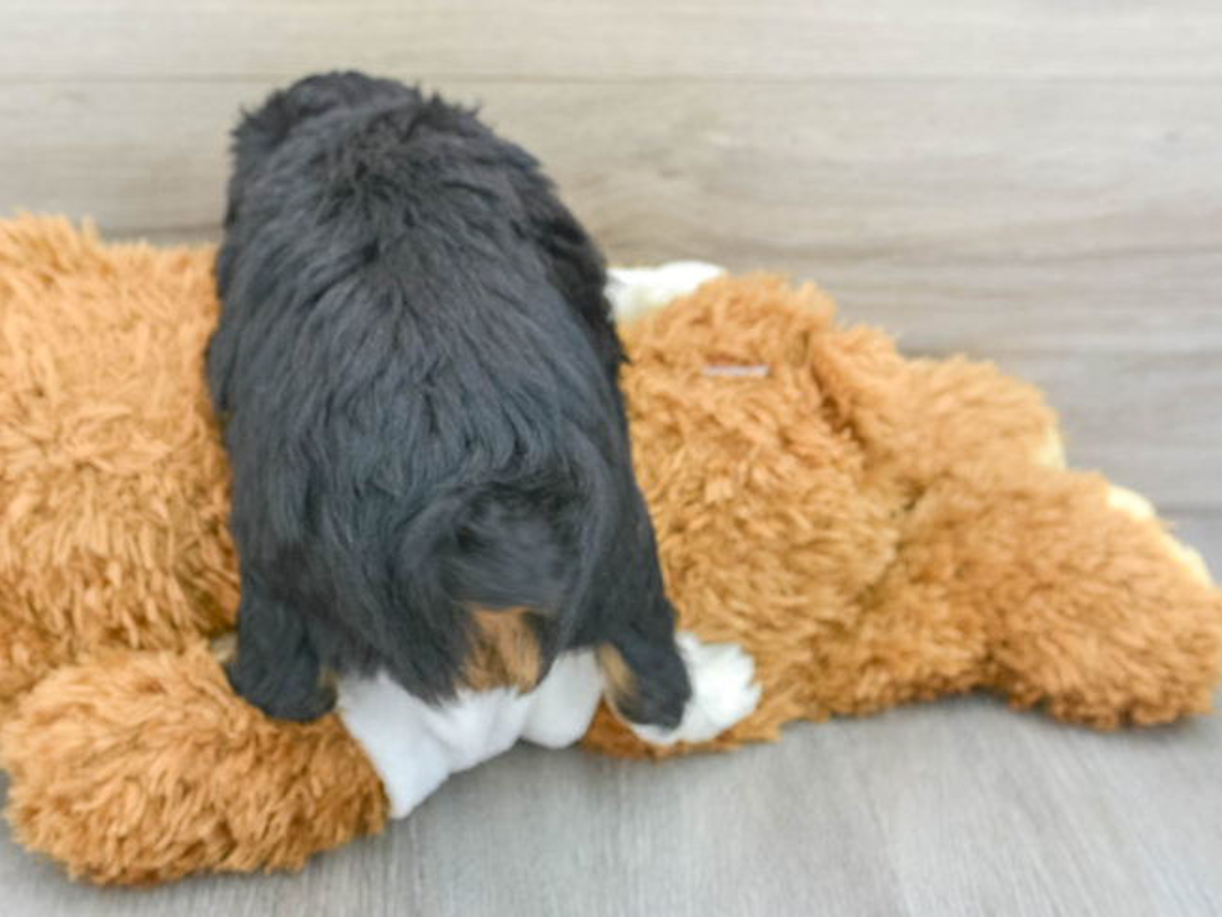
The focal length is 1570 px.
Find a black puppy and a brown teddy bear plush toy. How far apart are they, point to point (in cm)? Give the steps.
Black puppy: at (422, 413), depth ≈ 53.9 cm
Brown teddy bear plush toy: at (729, 471), depth ≈ 68.4 cm
Gap in the image plane ≈ 13.1 cm
Depth gap = 68.4 − 53.9 = 14.5 cm
Straight-line distance = √(gap in the image plane² + depth gap²) = √(13.1² + 14.5²) = 19.5 cm
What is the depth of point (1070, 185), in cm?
82.6
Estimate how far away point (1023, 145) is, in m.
0.82
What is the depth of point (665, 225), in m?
0.83
